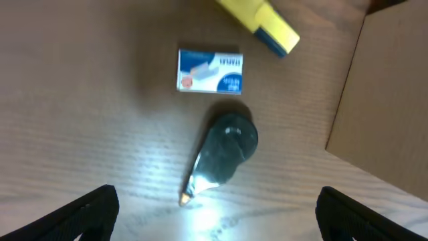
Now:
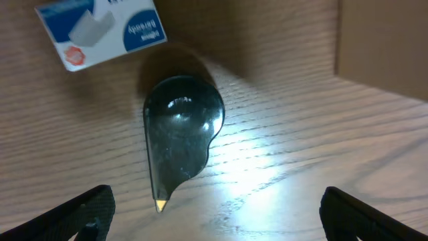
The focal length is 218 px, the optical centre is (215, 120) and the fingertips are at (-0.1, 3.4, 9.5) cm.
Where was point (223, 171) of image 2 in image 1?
[233, 191]
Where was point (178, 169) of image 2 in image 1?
[210, 176]
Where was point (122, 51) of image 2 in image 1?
[214, 90]
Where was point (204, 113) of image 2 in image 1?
[245, 144]
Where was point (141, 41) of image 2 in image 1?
[227, 88]
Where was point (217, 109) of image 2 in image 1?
[253, 145]
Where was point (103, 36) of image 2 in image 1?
[208, 77]
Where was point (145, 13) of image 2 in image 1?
[236, 75]
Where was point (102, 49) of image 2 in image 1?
[203, 84]
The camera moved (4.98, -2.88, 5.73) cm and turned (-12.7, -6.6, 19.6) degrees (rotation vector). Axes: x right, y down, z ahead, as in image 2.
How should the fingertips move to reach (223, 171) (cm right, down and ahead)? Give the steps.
Same point in image 1: (233, 191)
Lens distortion: small
With the camera's turn undone = (233, 191) rotated by (12.7, 6.6, -19.6) degrees = (271, 128)
Shift in x = 271 - 223 = 48 px
Pixels from centre = 271 - 215 = 56 px
Depth = (focal length * move right - pixels from centre * move ahead) / shift = (218 * 4.98 - 56 * 5.73) / 48 = (1085.64 - 320.88) / 48 = 764.76 / 48 = 15.9 cm
Right of the camera = (x - centre x) * depth / focal length = (223 - 215) * 15.9 / 218 = 0.6 cm
Down from the camera = (y - centre y) * depth / focal length = (171 - 120) * 15.9 / 218 = 3.7 cm
From the fingertips = (right, down, depth) - fingertips = (0.6, 3.7, 15.9) - (-0.1, 3.4, 9.5) = (0.7, 0.3, 6.4) cm
Between the fingers? no
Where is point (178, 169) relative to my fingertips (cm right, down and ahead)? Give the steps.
Same point in image 1: (210, 176)
Lens distortion: small
With the camera's turn undone = (210, 176) rotated by (12.7, 6.6, -19.6) degrees = (245, 122)
Shift in x = 245 - 178 = 67 px
Pixels from centre = 245 - 215 = 30 px
Depth = (focal length * move right - pixels from centre * move ahead) / shift = (218 * 4.98 - 30 * 5.73) / 67 = (1085.64 - 171.9) / 67 = 913.74 / 67 = 13.6 cm
Right of the camera = (x - centre x) * depth / focal length = (178 - 215) * 13.6 / 218 = -2.3 cm
Down from the camera = (y - centre y) * depth / focal length = (169 - 120) * 13.6 / 218 = 3.1 cm
From the fingertips = (right, down, depth) - fingertips = (-2.3, 3.1, 13.6) - (-0.1, 3.4, 9.5) = (-2.2, -0.3, 4.1) cm
Between the fingers? no
